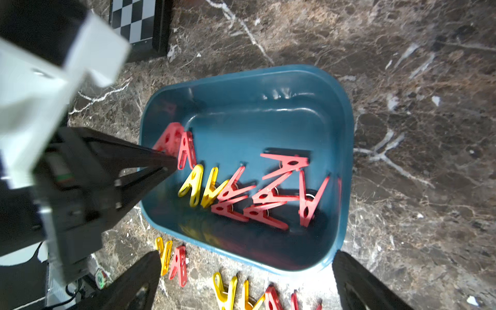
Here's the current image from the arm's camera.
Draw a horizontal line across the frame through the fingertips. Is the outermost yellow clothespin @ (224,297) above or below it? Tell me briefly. In the frame, the outermost yellow clothespin @ (224,297) is below the fingertips.
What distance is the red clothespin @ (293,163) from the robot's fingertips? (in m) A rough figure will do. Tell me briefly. Distance from the fingertips to the red clothespin @ (293,163): 0.13 meters.
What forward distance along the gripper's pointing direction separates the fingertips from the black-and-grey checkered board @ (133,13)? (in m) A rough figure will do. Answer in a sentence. In the gripper's forward direction, the gap from the tips to the black-and-grey checkered board measures 0.31 meters.
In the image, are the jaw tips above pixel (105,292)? Yes.
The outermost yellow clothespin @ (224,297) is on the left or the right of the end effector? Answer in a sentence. The outermost yellow clothespin @ (224,297) is positioned to the gripper's left.
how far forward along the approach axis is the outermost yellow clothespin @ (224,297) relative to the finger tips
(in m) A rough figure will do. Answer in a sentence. The gripper's remaining advance to be level with the outermost yellow clothespin @ (224,297) is 0.07 meters.
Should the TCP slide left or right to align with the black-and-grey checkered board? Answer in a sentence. In the photo, the black-and-grey checkered board is found to the left of the gripper.
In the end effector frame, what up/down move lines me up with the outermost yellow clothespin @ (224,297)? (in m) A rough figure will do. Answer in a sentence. To bring the jaws onto the outermost yellow clothespin @ (224,297) vertically in the wrist view, the gripper should travel 0.17 meters down.
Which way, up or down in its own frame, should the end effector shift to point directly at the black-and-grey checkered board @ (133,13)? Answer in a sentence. In the end effector's frame, the vertical direction toward the black-and-grey checkered board @ (133,13) is up.
